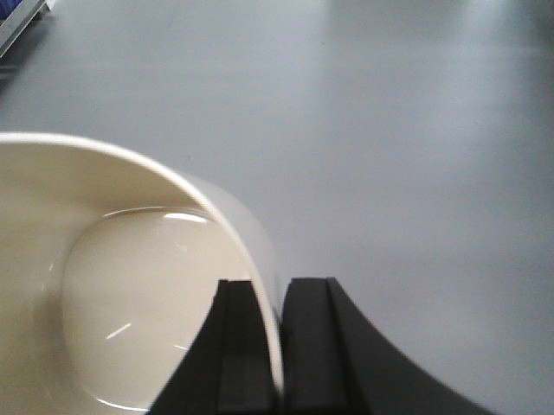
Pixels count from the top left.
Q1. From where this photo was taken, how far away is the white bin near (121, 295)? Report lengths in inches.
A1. 7.3 inches

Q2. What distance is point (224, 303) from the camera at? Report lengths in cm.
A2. 10.2 centimeters

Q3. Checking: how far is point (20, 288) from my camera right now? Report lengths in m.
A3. 0.168 meters

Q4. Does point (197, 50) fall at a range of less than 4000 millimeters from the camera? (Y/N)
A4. Y

